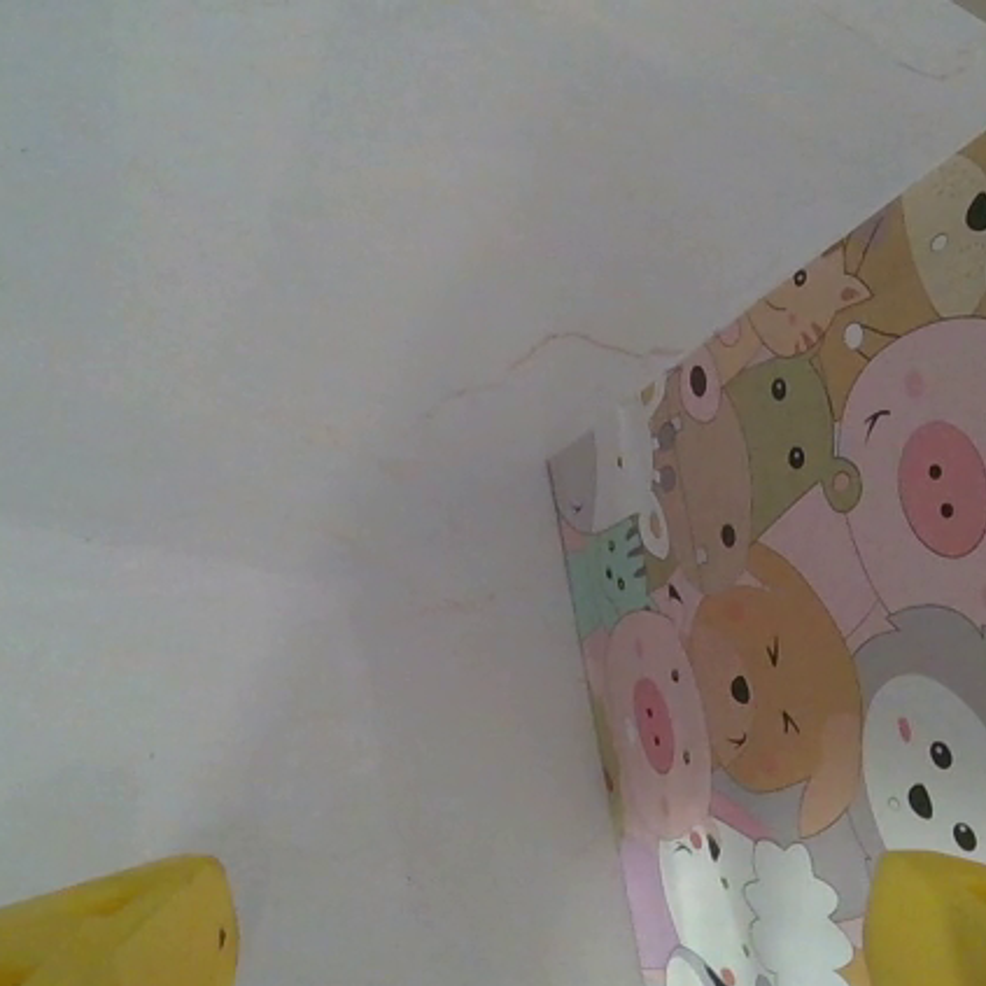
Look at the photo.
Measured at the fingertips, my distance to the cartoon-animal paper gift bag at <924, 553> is 4.9 inches.
